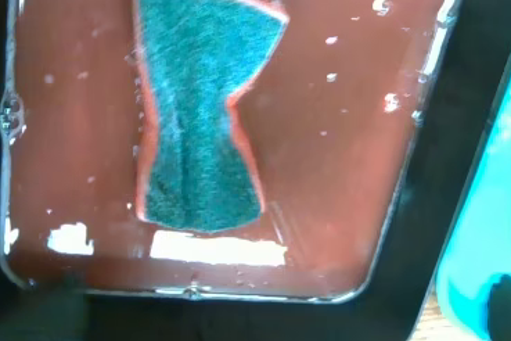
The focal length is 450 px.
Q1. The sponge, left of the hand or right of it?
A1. My answer: left.

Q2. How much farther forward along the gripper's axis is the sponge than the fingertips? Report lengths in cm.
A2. Looks like 8.3 cm.

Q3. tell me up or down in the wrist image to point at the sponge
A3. Go up.

